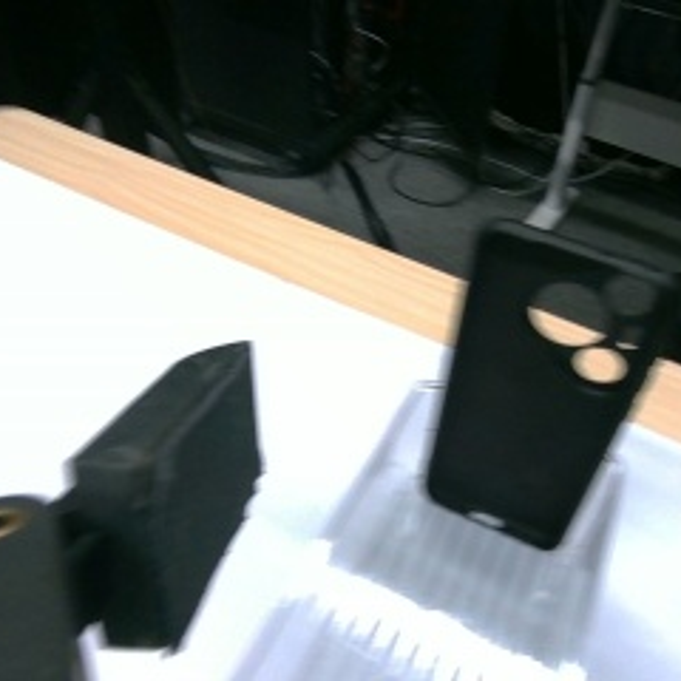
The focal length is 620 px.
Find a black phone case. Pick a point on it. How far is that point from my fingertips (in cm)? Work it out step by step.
Where the fingertips would meet: at (476, 375), depth: about 11.2 cm
Black phone case: at (532, 418), depth: about 26.6 cm
Forward = object depth - fingertip depth = 26.6 - 11.2 = 15.4 cm
Right of the fingertips: about 3.6 cm
Down from the fingertips: about 2.8 cm
Distance = sqrt(forward^2 + right^2 + down^2) = sqrt(15.4^2 + 3.6^2 + 2.8^2) = 16.1 cm
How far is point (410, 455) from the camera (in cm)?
31.0
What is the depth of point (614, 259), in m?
0.216
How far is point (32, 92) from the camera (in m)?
1.486
